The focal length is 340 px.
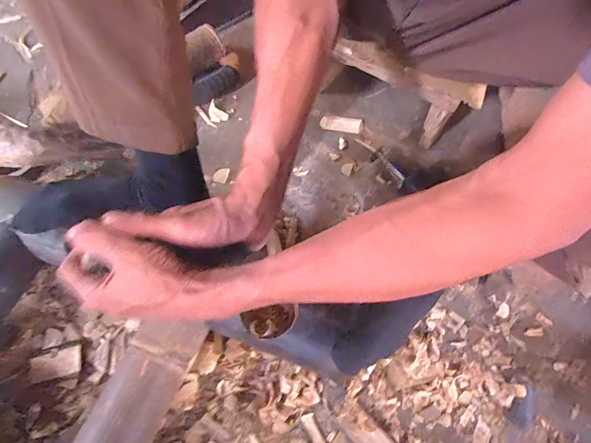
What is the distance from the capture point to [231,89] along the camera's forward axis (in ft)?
2.004

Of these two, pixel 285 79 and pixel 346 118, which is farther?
pixel 346 118

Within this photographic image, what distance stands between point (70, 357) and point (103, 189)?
0.682 feet

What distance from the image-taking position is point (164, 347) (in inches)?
14.10

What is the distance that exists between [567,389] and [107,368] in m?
0.545

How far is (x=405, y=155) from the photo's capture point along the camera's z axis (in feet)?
1.786

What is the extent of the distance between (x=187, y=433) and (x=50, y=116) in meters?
0.483

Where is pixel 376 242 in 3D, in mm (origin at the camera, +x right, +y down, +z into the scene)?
(52, 13, 220)

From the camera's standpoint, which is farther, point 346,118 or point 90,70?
point 346,118

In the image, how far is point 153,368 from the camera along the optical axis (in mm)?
353

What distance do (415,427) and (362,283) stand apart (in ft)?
0.860

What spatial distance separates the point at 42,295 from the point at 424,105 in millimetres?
639

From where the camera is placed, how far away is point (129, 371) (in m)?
0.356

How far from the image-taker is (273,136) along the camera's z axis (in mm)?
310

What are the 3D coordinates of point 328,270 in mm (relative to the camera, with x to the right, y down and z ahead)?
(23, 33, 231)

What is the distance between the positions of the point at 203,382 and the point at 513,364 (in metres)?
0.369

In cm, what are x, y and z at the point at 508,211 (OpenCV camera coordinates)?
(11.5, -0.6, 18.6)

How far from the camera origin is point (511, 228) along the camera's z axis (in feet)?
0.613

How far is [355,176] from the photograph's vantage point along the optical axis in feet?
1.765

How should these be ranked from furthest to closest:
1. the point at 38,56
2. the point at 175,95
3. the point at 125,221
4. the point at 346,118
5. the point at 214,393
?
the point at 38,56 > the point at 346,118 > the point at 214,393 > the point at 175,95 > the point at 125,221

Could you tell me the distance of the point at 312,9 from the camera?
0.292m

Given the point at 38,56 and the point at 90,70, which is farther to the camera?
the point at 38,56

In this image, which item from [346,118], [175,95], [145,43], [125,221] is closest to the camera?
[125,221]
